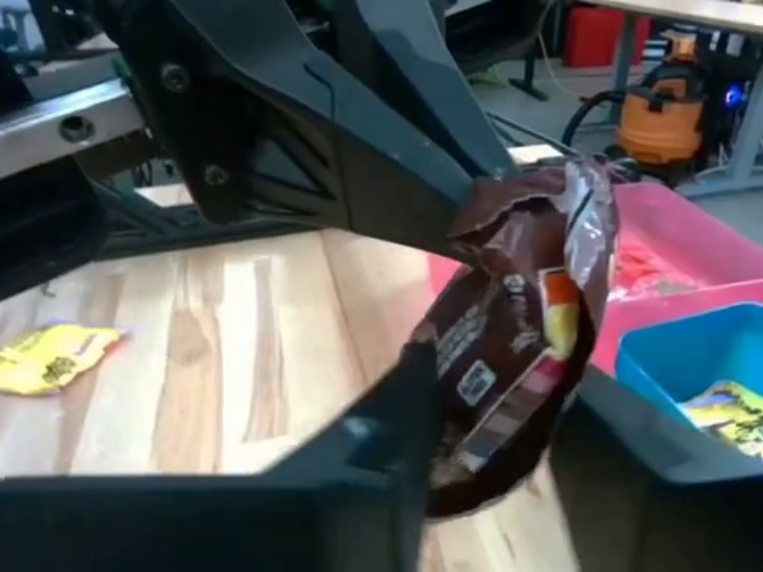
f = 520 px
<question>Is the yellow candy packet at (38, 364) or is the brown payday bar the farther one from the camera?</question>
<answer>the yellow candy packet</answer>
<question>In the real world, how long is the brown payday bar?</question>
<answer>about 0.063 m</answer>
